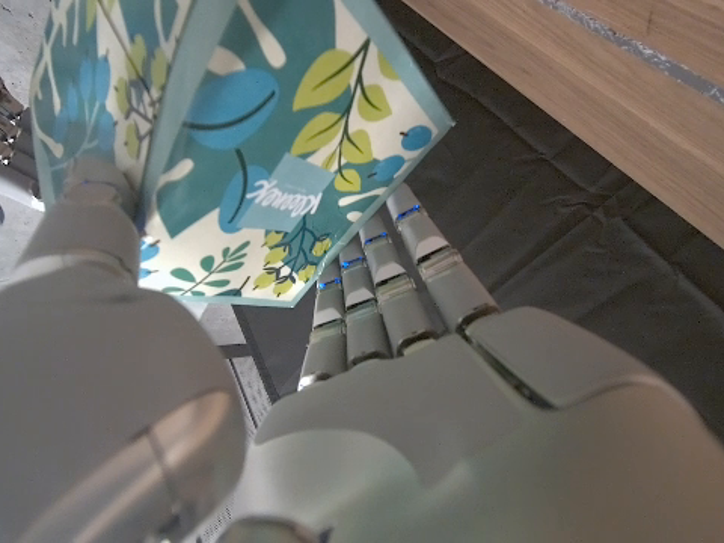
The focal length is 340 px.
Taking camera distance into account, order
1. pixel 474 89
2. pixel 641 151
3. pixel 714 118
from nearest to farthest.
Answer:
pixel 714 118 < pixel 641 151 < pixel 474 89

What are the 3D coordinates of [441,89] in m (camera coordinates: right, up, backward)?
(0.159, 0.335, -0.691)

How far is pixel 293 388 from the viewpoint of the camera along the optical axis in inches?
32.17

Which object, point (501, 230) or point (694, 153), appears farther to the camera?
point (501, 230)

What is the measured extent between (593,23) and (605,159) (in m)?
0.267

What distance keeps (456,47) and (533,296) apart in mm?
474

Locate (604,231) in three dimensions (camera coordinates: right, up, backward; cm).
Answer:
(36.5, 5.4, -51.7)

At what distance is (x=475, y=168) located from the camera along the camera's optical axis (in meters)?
0.634

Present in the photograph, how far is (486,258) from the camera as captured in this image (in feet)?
1.983

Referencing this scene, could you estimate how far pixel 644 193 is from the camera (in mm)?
496

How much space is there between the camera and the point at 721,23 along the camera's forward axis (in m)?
0.223

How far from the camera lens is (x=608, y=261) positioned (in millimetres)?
509

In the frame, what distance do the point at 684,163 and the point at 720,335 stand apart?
8.79 inches

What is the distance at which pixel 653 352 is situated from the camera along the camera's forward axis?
469mm

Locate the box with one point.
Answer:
(230, 136)

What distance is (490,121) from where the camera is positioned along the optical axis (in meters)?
0.630

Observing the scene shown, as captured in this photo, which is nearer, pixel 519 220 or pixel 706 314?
pixel 706 314

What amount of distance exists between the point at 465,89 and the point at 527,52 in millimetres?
200
